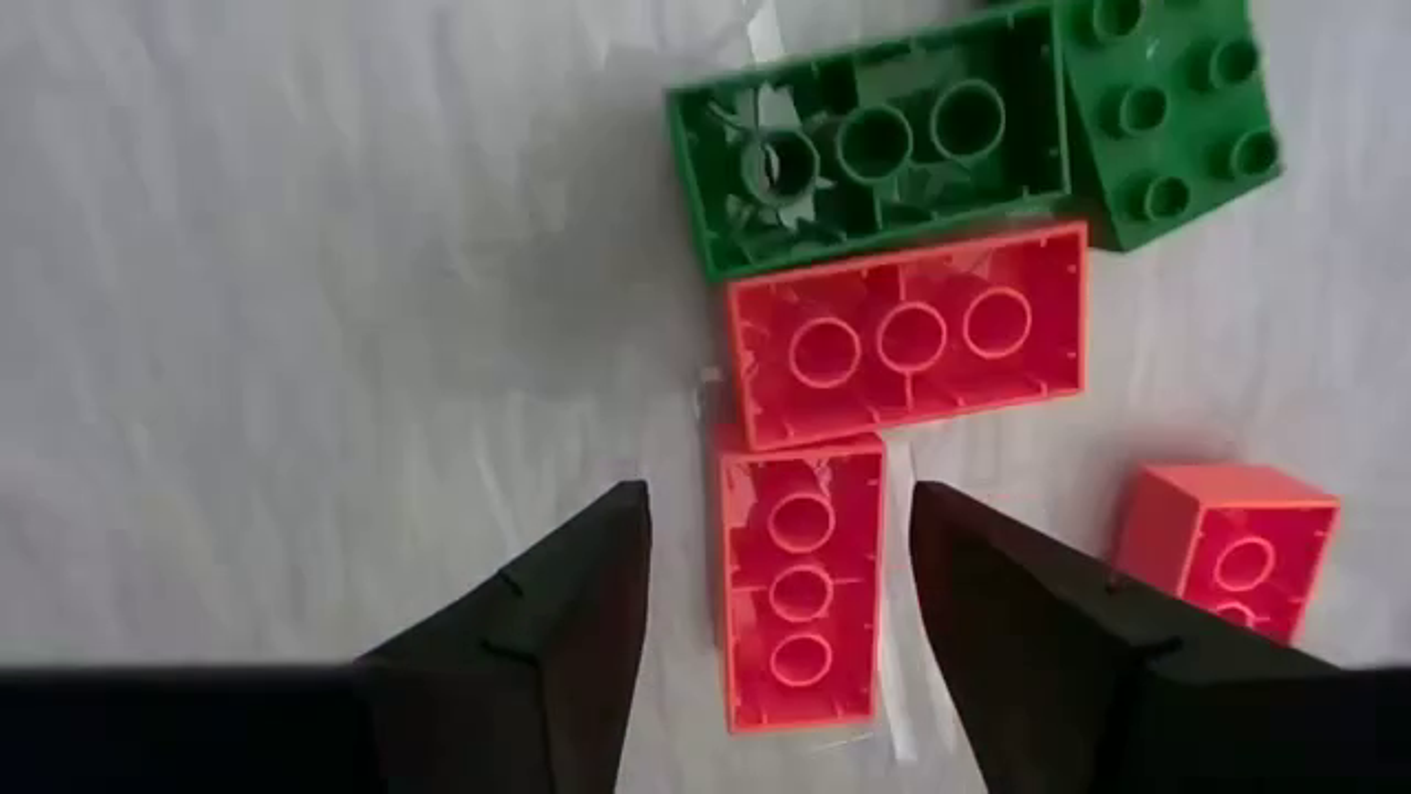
Q: Does the red block near (918, 334) measure less than 60 mm from side to side?
Options: Yes | No
A: Yes
Q: How long is the red block near (918, 334) please?
Options: 63 mm | 33 mm | 18 mm
A: 63 mm
Q: Straight-line distance, the red block near (918, 334) to the green block near (1173, 135)?
Options: 35 mm | 56 mm
A: 56 mm
Q: i need the depth for the red block near (918, 334)
Options: 125 mm | 85 mm | 183 mm
A: 125 mm
Q: In this picture, how far from the camera is the green block near (1173, 135)?
Options: 45 mm | 74 mm | 123 mm
A: 123 mm
